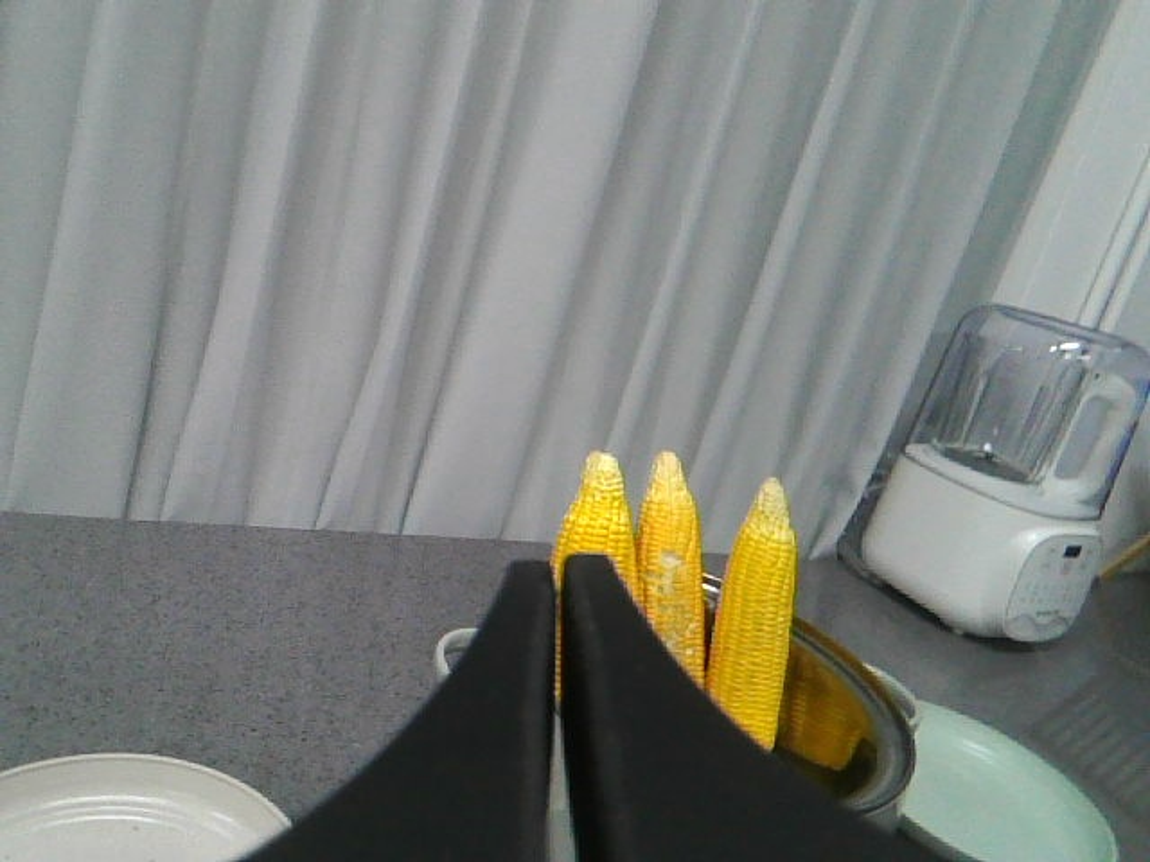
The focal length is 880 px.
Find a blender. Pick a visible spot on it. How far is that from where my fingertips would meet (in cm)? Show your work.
Where the fingertips would meet: pixel (555, 616), depth ≈ 12.0 cm
Blender: pixel (1007, 487), depth ≈ 98.8 cm
Forward = object depth - fingertip depth = 98.8 - 12.0 = 86.8 cm
Right of the fingertips ≈ 50.2 cm
Down from the fingertips ≈ 7.2 cm
Straight-line distance = √(forward² + right² + down²) = √(86.8² + 50.2² + 7.2²) = 100.5 cm
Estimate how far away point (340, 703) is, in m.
0.61
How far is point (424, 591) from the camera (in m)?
0.78
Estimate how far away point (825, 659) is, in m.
0.57
